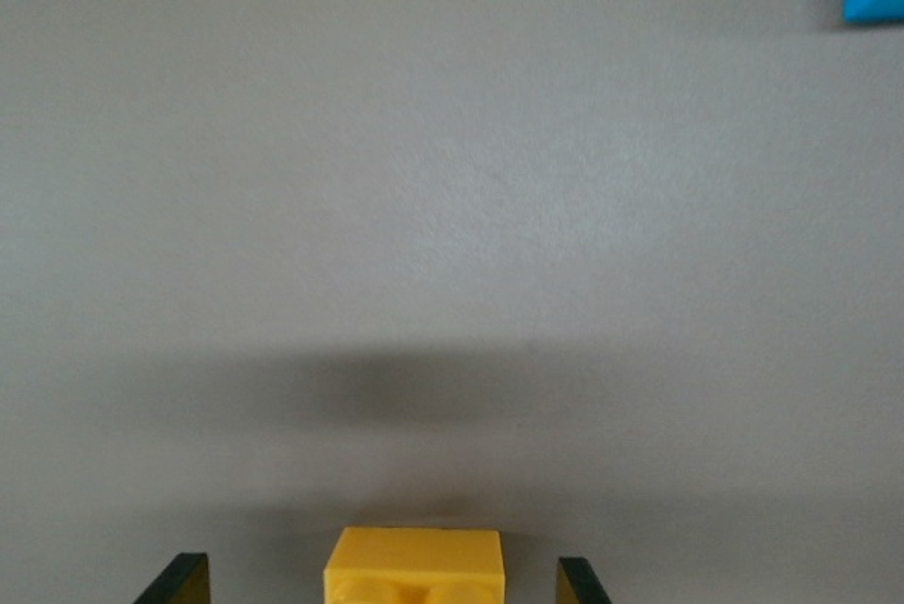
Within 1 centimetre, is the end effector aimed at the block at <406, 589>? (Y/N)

N

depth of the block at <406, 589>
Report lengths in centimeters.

The depth is 20.0 centimetres.

